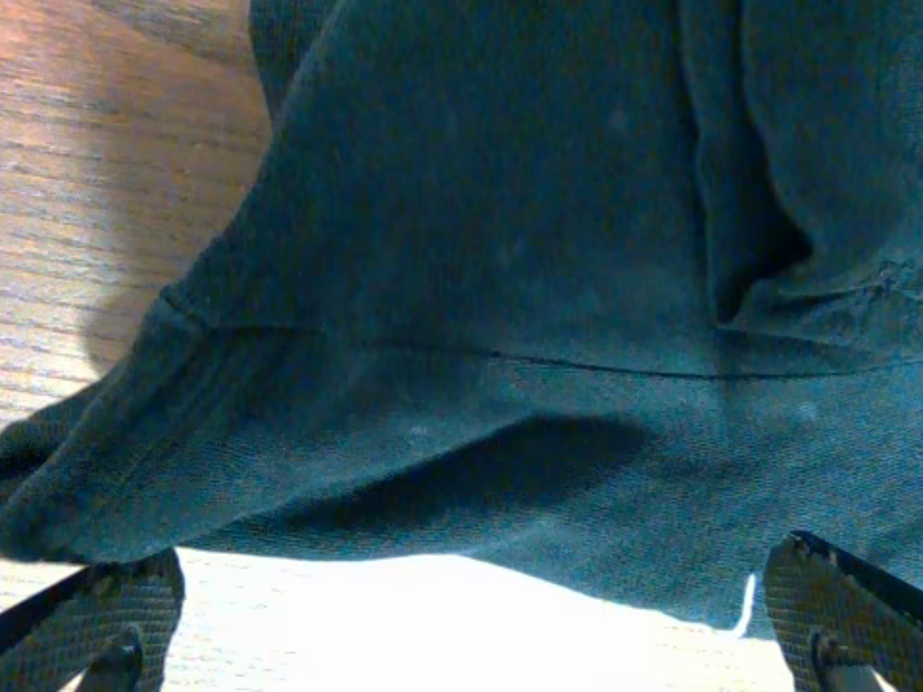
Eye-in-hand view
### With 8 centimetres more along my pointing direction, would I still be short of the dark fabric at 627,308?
no

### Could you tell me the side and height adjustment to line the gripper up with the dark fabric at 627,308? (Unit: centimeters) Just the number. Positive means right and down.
[2.8, -2.9]

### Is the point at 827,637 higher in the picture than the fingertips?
no

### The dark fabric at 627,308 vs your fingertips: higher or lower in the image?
higher

